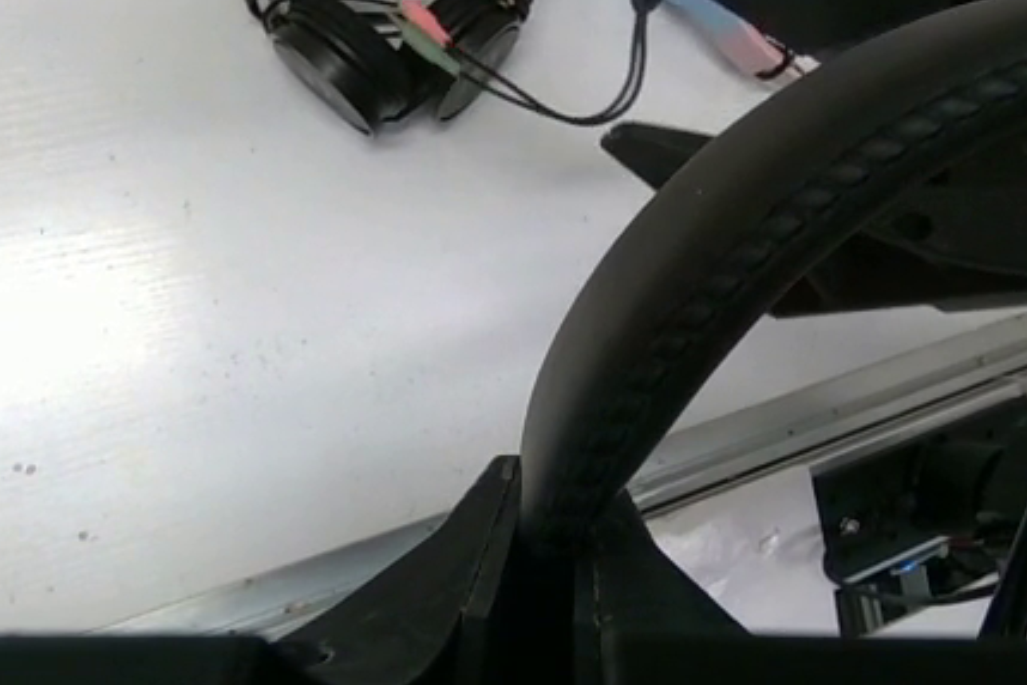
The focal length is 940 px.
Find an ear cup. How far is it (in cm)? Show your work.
Location: (331, 46)
Edges: (287, 5), (396, 113)
Apparent size = sqrt((396 - 287)^2 + (113 - 5)^2) = 153 px
Physical size: about 6.6 cm
Depth = focal length * physical size / apparent size = 940 * 6.6 / 153 = 40.5 cm
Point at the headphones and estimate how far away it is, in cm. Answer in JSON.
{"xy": [384, 56], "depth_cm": 42.7}
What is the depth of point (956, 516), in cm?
59.8
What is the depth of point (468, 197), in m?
0.513
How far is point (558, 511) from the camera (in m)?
0.105
